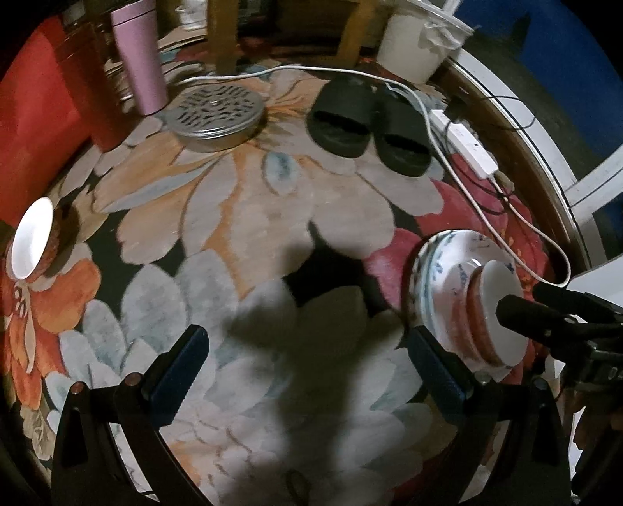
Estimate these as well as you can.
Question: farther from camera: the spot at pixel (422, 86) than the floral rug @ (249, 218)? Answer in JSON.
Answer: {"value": true}

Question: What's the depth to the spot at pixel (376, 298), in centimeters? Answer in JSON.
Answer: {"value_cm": 25.4}

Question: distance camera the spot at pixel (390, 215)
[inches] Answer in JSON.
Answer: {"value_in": 11.6}

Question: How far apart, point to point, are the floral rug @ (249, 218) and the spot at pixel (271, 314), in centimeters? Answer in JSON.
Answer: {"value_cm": 10.7}

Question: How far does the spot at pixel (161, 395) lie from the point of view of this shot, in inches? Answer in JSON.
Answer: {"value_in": 2.5}

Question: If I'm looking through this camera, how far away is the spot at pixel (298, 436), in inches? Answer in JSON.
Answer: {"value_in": 7.5}

